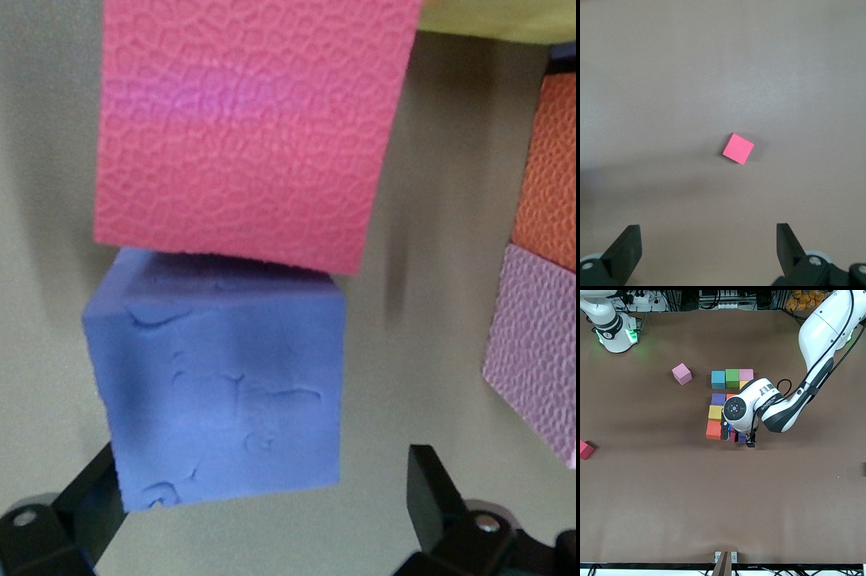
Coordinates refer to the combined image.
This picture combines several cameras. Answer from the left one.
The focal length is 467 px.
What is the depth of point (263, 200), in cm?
9.9
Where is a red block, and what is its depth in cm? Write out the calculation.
Location: (252, 126)
Edges: (99, 125), (388, 138)
Apparent span = √((388 − 99)² + (138 − 125)²) = 289 px
Physical span ≈ 5.8 cm
Distance = focal length × physical span ÷ apparent span = 467 × 5.8 ÷ 289 = 9.4 cm
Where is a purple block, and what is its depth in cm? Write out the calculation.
Location: (226, 373)
Edges: (97, 384), (342, 353)
Apparent span = √((342 − 97)² + (384 − 353)²) = 247 px
Physical span ≈ 5.6 cm
Distance = focal length × physical span ÷ apparent span = 467 × 5.6 ÷ 247 = 10.6 cm
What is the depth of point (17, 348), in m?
0.163
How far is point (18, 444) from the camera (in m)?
0.177
